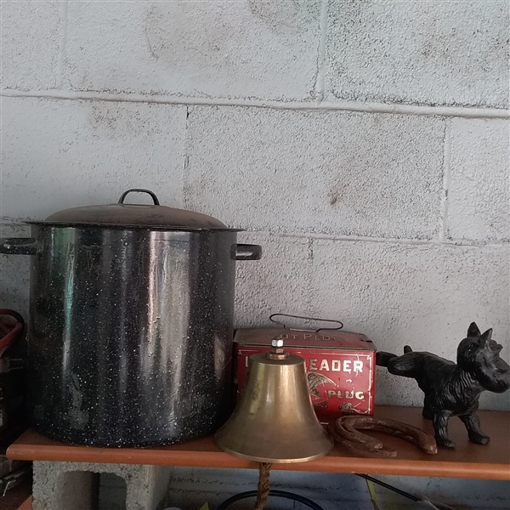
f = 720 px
The black metal pot rim, length end to end? around 277 mm
need distance the red tin box at (322, 364) to the brass bell at (274, 413) around 122 mm
Give me a length estimate for the brass bell. around 155 mm
Work out how long the concrete block at (317, 171) is. around 403 mm
How far away does the black metal pot rim sit from the point where this was shot? around 886 mm
What's the distance from my viewpoint to the red tin box? around 991 mm
